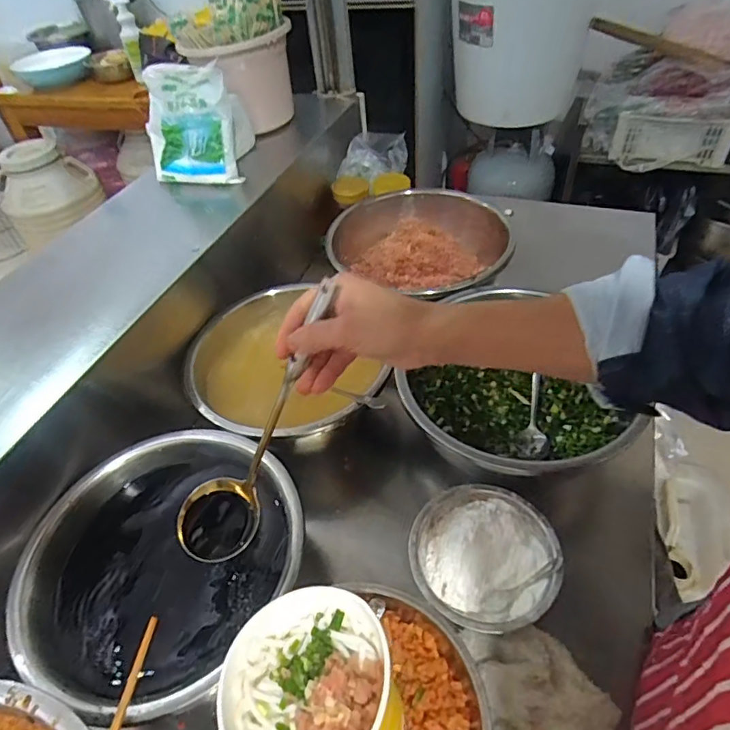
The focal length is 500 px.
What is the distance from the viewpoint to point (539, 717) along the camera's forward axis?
17.19 inches

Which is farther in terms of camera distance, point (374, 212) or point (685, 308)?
point (374, 212)

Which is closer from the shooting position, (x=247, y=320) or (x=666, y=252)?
(x=247, y=320)

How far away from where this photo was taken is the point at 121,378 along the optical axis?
709 millimetres

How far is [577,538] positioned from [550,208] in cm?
62.9

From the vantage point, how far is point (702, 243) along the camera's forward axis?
5.310 feet

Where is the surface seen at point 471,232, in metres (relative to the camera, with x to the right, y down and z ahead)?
(0.196, -0.243, 0.916)

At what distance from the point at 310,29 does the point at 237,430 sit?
33.71 inches

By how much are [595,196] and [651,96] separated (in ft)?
1.26

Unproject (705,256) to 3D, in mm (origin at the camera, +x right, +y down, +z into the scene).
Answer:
(1133, -361, 1657)

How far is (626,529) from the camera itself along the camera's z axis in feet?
2.67

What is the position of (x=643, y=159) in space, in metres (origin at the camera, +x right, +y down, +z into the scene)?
(0.846, -0.623, 1.508)

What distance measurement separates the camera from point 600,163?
1.61m

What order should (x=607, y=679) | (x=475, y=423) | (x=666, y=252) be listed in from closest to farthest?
(x=475, y=423) < (x=607, y=679) < (x=666, y=252)

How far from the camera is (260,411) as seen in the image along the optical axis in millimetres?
657

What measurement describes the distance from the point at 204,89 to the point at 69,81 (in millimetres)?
1638

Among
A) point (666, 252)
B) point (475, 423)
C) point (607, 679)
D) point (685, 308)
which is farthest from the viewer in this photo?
point (666, 252)

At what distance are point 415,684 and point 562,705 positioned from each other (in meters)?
0.14

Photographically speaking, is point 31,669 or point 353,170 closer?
point 31,669

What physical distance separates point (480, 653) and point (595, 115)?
155.1 centimetres

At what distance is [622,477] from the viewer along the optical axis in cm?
81.0

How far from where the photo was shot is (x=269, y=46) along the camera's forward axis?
2.709ft

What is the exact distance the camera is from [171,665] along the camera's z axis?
0.45 metres
